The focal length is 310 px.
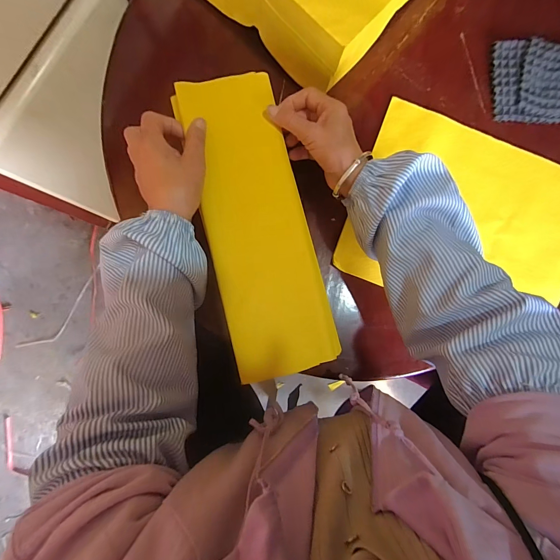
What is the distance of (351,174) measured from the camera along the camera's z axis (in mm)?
342

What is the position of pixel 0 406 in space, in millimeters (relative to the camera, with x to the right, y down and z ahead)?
(-799, 368, 942)

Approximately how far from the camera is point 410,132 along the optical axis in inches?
17.88

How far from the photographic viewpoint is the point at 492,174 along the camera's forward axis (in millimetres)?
457

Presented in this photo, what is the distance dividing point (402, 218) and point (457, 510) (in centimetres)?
25.4

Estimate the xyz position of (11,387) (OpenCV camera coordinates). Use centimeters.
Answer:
(-77.2, 31.5, 95.0)

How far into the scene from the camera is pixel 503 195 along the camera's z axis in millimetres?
457

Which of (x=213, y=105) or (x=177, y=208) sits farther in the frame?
(x=213, y=105)

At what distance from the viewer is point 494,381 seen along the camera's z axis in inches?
9.67

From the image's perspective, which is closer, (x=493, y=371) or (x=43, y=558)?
(x=43, y=558)

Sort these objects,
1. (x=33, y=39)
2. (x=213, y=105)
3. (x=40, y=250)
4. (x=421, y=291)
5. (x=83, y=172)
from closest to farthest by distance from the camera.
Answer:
(x=421, y=291)
(x=213, y=105)
(x=33, y=39)
(x=83, y=172)
(x=40, y=250)

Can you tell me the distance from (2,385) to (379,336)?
1.089 meters

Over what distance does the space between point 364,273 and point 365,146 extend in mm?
189

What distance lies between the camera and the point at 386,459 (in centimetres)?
26.3

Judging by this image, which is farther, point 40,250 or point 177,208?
point 40,250

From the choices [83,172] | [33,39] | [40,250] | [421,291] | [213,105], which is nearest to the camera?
[421,291]

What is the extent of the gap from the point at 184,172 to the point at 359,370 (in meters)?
0.343

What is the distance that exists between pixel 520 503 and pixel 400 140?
0.446m

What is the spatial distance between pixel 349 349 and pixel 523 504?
276 millimetres

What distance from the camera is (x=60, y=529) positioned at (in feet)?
0.657

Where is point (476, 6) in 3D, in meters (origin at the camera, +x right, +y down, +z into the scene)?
(0.303, -0.415, 0.470)

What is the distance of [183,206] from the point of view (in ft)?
1.075

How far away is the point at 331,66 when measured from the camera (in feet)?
1.266
